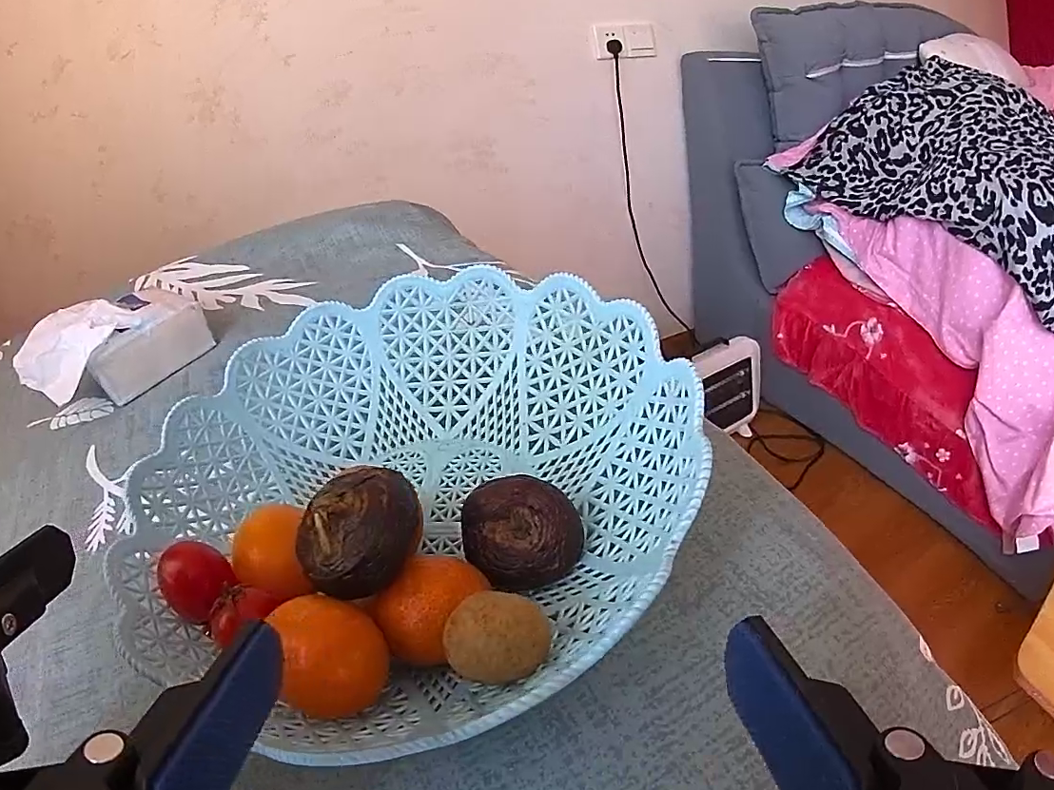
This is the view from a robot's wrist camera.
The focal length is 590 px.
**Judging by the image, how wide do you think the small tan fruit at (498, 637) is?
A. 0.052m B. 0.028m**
B.

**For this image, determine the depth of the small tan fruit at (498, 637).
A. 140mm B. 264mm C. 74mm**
A.

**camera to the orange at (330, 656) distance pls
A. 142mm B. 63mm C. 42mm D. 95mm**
A.

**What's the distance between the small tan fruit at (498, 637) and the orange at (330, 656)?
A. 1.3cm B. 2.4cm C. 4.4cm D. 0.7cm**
C.

